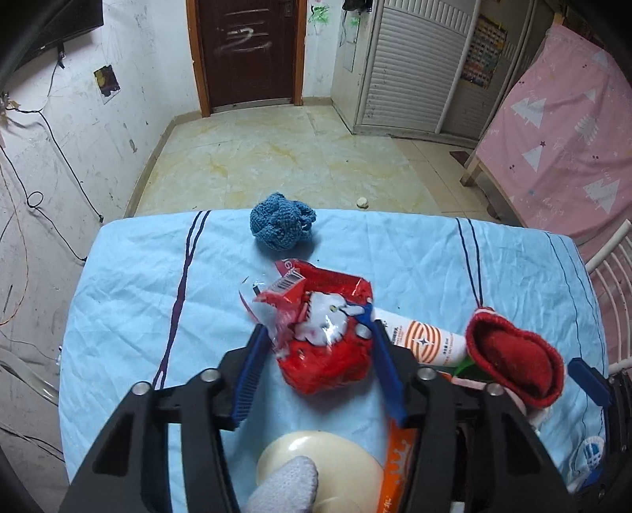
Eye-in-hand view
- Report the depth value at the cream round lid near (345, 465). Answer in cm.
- Its depth is about 8.4 cm.
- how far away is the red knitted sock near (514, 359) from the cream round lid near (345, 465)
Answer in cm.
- Approximately 8.7 cm.
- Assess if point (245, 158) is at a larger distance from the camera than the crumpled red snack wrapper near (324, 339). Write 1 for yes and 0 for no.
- 1
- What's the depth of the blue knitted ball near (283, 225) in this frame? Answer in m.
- It's roughly 0.139 m from the lens.
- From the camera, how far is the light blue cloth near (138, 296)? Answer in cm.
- It's 12.9 cm away.
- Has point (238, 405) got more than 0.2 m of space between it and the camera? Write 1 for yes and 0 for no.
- 0
